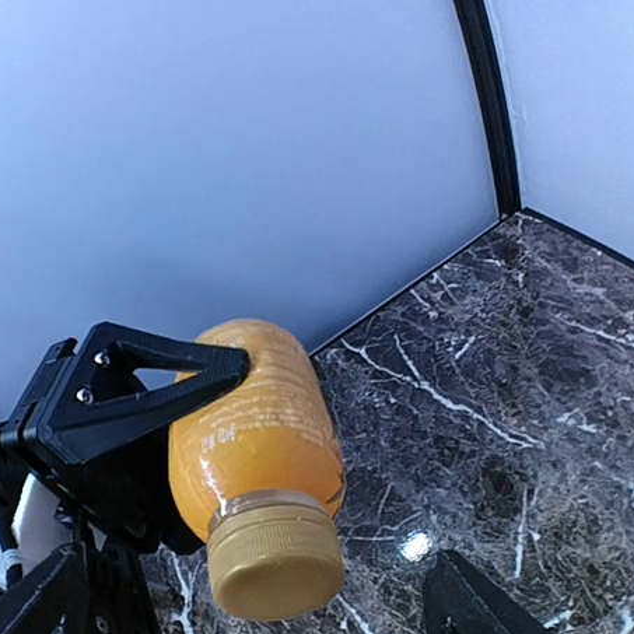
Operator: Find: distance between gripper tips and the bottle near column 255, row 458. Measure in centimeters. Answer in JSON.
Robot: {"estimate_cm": 5.2}
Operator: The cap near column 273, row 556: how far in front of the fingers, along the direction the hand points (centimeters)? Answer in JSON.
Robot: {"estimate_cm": 1.8}
